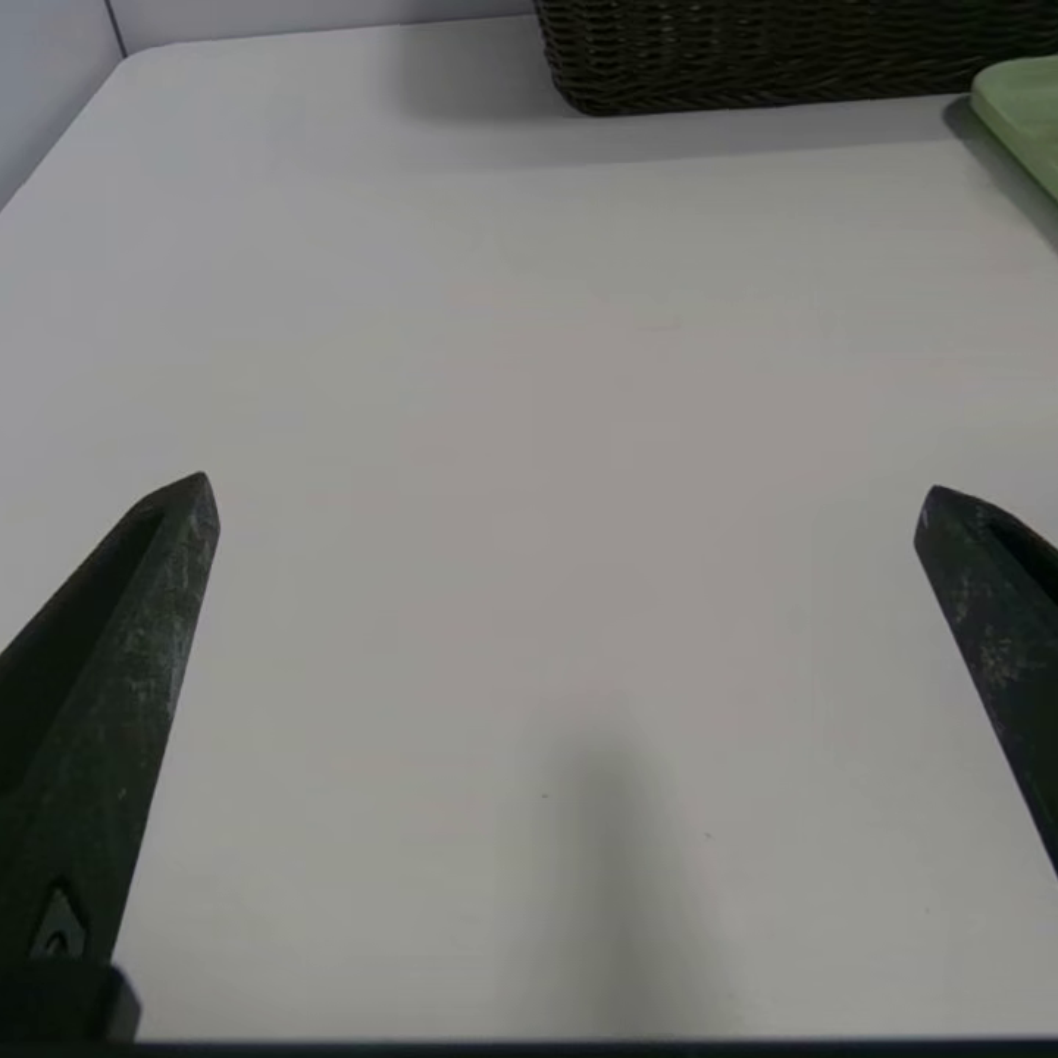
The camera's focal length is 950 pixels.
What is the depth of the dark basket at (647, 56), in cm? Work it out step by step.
Real span ~ 21.1 cm
Edge pixels: (547, 57), (1026, 57)
Apparent span = 1026 - 547 = 479 px
Depth = focal length * real span / apparent span = 950 * 21.1 / 479 = 41.8 cm
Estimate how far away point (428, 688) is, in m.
0.214
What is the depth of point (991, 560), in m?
0.104
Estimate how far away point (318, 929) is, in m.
0.177
